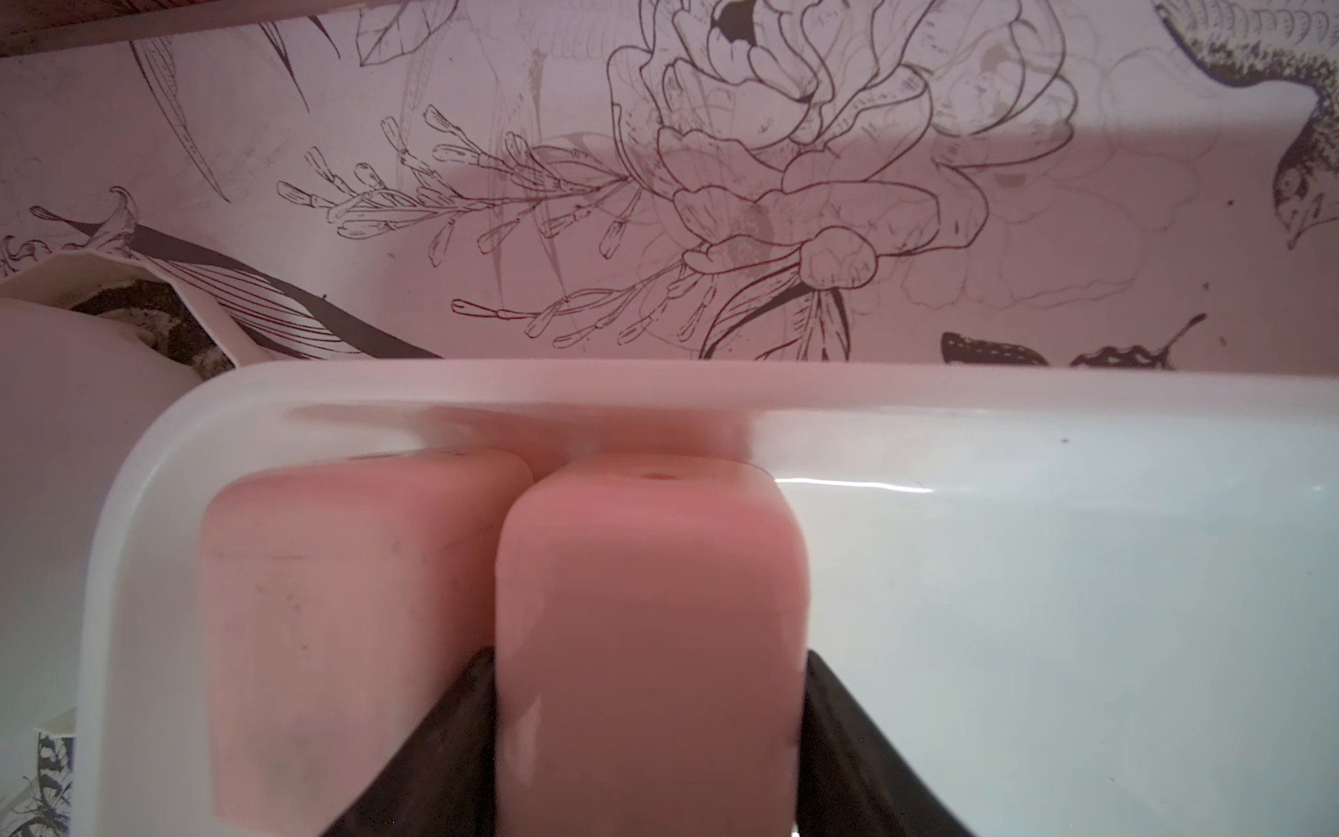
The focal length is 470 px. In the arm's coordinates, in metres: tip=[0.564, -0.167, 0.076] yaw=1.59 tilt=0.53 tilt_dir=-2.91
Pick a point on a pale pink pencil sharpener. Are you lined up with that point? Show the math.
Pale pink pencil sharpener: pixel (652, 579)
Spot straight below the gripper: (647, 674)
Offset right in the image ≈ 0.004 m
Offset up in the image ≈ 0.025 m
Image right, in the arm's axes = (cos(yaw), sin(yaw)) = (cos(1.59), sin(1.59)) = (-0.019, 1.000)
Image up, in the arm's axes = (-sin(yaw), cos(yaw)) = (-1.000, -0.019)
Move = offset right × image right + offset up × image up = 0.004 × (-0.019, 1.000) + 0.025 × (-1.000, -0.019) = (-0.025, 0.004) m
Goal = tip + move = (0.564, -0.167) + (-0.025, 0.004) = (0.539, -0.163) m
Distance to move = √((-0.025)² + 0.004²) = 0.025 m
Lined up (within 0.02 m)? 0.025 ≥ 0.02, so no
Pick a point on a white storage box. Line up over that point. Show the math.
White storage box: pixel (506, 385)
Spot straight below the gripper: (647, 674)
Offset right in the image ≈ -0.024 m
Offset up in the image ≈ 0.054 m
Image right, in the arm's axes = (cos(yaw), sin(yaw)) = (cos(1.59), sin(1.59)) = (-0.019, 1.000)
Image up, in the arm's axes = (-sin(yaw), cos(yaw)) = (-1.000, -0.019)
Move = offset right × image right + offset up × image up = -0.024 × (-0.019, 1.000) + 0.054 × (-1.000, -0.019) = (-0.054, -0.025) m
Goal = tip + move = (0.564, -0.167) + (-0.054, -0.025) = (0.510, -0.192) m
Distance to move = √((-0.054)² + (-0.025)²) = 0.060 m
Lined up already (within 0.02 m)? 0.060 ≥ 0.02, so no
